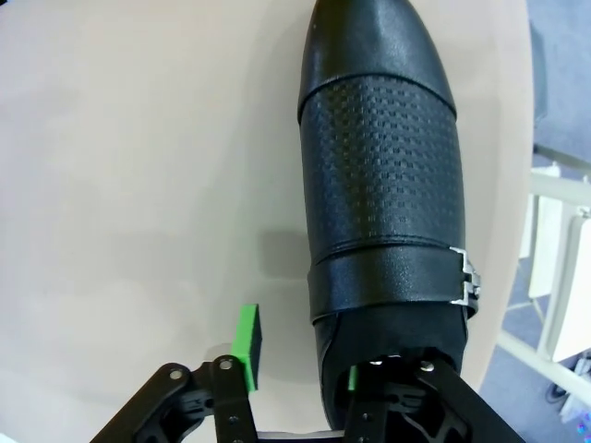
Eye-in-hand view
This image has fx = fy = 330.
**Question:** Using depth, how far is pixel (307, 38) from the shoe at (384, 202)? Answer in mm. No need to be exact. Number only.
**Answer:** 98

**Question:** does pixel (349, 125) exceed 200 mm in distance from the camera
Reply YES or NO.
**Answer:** NO

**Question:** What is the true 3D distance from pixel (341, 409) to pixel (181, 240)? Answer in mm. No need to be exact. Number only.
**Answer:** 142

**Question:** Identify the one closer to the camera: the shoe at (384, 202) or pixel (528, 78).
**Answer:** shoe at (384, 202)

